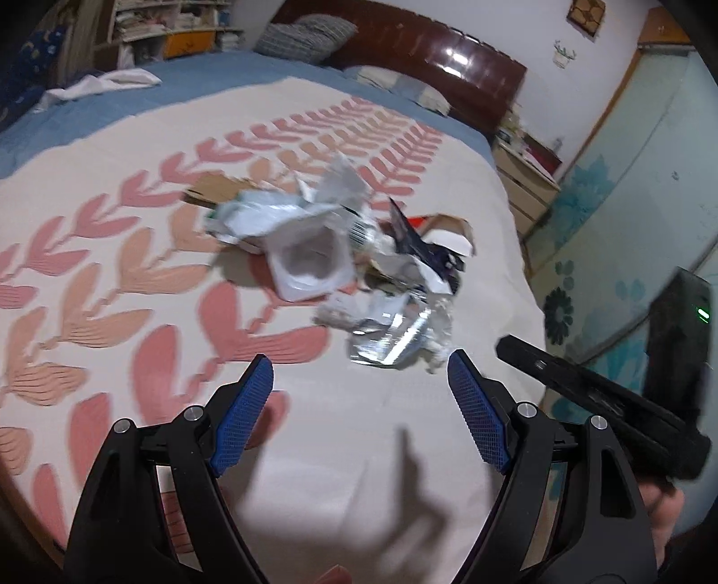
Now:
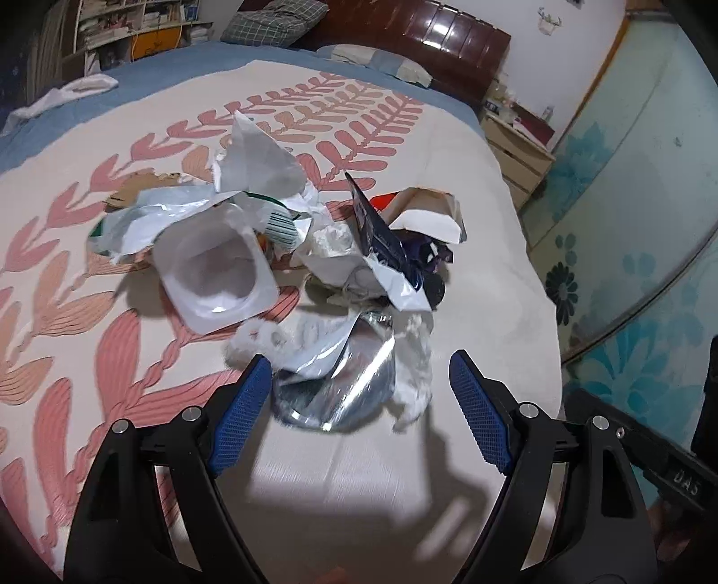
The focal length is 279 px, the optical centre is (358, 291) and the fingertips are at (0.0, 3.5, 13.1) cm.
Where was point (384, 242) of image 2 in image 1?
[418, 251]
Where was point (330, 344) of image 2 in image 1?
[389, 310]
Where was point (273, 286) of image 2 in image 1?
[352, 272]
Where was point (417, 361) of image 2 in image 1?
[443, 325]
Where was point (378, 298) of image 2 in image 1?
[416, 287]
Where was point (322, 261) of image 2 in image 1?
[384, 258]
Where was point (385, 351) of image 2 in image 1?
[422, 318]
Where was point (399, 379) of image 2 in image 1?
[429, 337]
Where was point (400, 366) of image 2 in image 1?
[430, 329]
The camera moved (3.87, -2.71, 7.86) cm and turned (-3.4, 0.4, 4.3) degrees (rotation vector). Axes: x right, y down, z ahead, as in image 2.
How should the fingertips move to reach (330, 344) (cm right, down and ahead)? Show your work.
In image 1: (389, 310)
Lens distortion: small
With the camera's turn undone = (389, 310) rotated by (3.4, -0.4, -4.3) degrees = (388, 291)
Shift in x = 388 − 330 = 58 px
Pixels from centre = 388 − 358 = 30 px
Depth = (focal length × move right − pixels from centre × move ahead) ÷ shift = (279 × 3.87 − 30 × 7.86) ÷ 58 = (1079.73 − 235.8) ÷ 58 = 843.93 ÷ 58 = 14.6 cm
Right of the camera = (x − centre x) × depth ÷ focal length = (330 − 358) × 14.6 ÷ 279 = -1.5 cm
Down from the camera = (y − centre y) × depth ÷ focal length = (344 − 291) × 14.6 ÷ 279 = 2.8 cm
From the fingertips = (right, down, depth) − fingertips = (-1.5, 2.8, 14.6) − (0.0, 3.5, 13.1) = (-1.5, -0.7, 1.5) cm
Between the fingers? no
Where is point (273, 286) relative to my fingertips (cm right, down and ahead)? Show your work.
In image 1: (352, 272)
Lens distortion: small
With the camera's turn undone = (352, 272) rotated by (3.4, -0.4, -4.3) degrees = (348, 256)
Shift in x = 348 − 273 = 75 px
Pixels from centre = 348 − 358 = -10 px
Depth = (focal length × move right − pixels from centre × move ahead) ÷ shift = (279 × 3.87 − (-10) × 7.86) ÷ 75 = (1079.73 − (-78.6)) ÷ 75 = 1158.33 ÷ 75 = 15.4 cm
Right of the camera = (x − centre x) × depth ÷ focal length = (273 − 358) × 15.4 ÷ 279 = -4.7 cm
Down from the camera = (y − centre y) × depth ÷ focal length = (286 − 291) × 15.4 ÷ 279 = -0.3 cm
From the fingertips = (right, down, depth) − fingertips = (-4.7, -0.3, 15.4) − (0.0, 3.5, 13.1) = (-4.7, -3.8, 2.3) cm
Between the fingers? no
